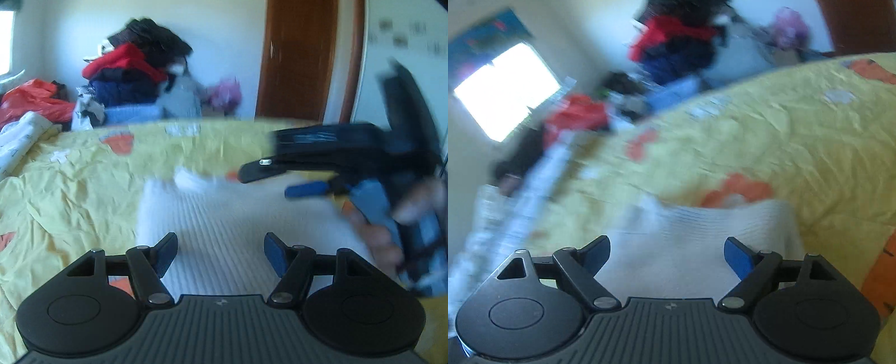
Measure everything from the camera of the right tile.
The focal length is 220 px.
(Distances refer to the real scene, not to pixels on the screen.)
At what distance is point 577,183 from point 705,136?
0.365 m

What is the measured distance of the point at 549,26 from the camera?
196.4 centimetres

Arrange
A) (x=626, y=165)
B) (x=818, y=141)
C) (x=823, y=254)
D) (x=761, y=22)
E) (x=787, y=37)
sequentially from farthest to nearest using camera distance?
(x=761, y=22) → (x=787, y=37) → (x=626, y=165) → (x=818, y=141) → (x=823, y=254)

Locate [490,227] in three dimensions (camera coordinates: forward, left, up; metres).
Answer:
(0.609, 0.701, -0.169)

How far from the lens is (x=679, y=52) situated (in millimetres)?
1302

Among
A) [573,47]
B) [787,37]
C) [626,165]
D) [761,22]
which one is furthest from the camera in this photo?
[573,47]

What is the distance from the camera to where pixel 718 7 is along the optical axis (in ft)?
4.352

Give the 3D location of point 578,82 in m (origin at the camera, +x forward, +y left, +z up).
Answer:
(2.328, 1.149, 1.244)

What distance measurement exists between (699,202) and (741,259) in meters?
0.191

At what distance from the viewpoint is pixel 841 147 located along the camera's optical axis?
0.697ft

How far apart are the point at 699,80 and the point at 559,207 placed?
0.582m

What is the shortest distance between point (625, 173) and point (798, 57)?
1.663m

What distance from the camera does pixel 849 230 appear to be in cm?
15.2

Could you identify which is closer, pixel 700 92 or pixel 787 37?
pixel 700 92

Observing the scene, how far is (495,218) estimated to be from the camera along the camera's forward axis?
638 millimetres

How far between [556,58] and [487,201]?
2.257 m

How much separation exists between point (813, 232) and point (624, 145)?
19.79 inches

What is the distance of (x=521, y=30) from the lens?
166.1 cm

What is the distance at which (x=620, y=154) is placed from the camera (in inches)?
20.66

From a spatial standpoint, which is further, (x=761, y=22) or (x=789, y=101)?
(x=761, y=22)

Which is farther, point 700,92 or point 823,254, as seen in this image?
point 700,92

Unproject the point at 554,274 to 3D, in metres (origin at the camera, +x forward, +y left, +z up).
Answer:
(0.075, 0.049, -0.038)

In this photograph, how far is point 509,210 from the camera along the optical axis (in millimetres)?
593
